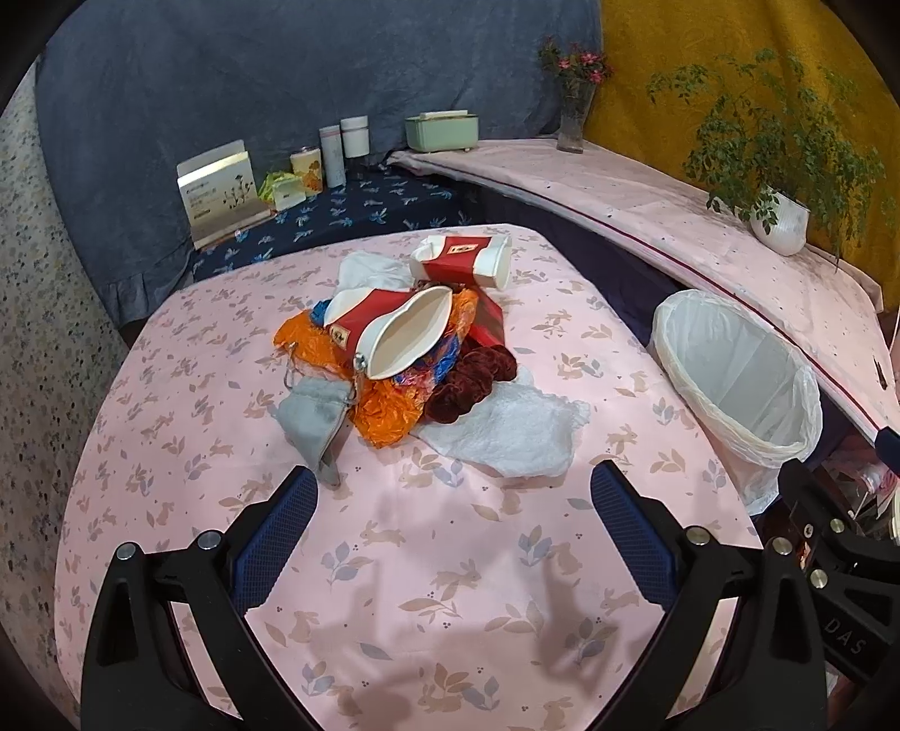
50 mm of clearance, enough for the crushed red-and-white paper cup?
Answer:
no
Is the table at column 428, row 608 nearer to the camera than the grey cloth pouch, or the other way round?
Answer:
the table
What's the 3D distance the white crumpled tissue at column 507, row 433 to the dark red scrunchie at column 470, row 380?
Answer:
around 46 mm
